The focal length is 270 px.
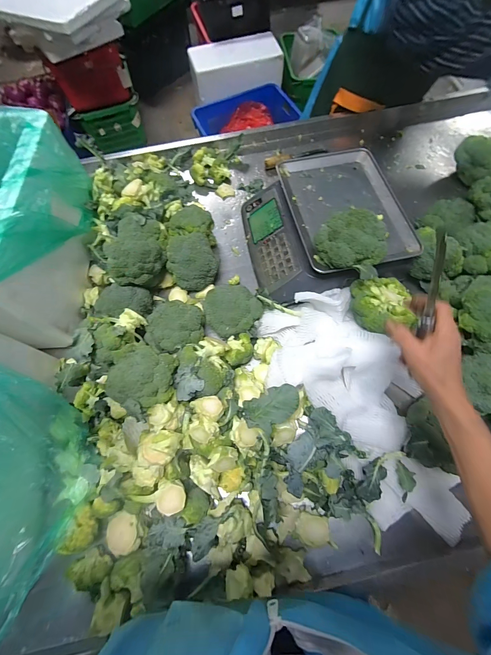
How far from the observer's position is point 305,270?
1.947 ft

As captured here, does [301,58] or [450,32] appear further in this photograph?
[301,58]

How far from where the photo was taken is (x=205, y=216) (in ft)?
2.110

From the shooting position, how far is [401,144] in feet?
2.688

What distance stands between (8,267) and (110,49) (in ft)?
5.694

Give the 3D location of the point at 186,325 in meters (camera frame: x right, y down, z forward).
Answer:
(-0.118, -0.003, 0.545)

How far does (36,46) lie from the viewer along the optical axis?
137.3 cm

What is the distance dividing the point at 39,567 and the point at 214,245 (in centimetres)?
67.2

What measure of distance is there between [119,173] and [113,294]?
0.317 metres

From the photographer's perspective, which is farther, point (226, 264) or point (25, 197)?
point (226, 264)

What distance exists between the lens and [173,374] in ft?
1.610

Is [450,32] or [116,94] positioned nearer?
[450,32]

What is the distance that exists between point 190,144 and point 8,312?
2.176 feet

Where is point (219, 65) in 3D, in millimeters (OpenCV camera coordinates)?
(-147, -1480, 1551)

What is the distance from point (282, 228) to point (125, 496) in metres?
0.613

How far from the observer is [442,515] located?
0.464 meters

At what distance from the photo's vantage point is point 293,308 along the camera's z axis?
632mm

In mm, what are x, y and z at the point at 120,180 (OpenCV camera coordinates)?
(-303, -356, 663)

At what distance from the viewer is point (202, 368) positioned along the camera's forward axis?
1.615 feet

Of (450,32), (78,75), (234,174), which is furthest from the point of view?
(78,75)

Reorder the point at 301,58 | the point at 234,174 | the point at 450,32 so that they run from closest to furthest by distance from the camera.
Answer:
the point at 450,32
the point at 234,174
the point at 301,58

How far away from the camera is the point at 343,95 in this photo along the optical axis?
0.809 m

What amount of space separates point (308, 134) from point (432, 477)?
935 millimetres
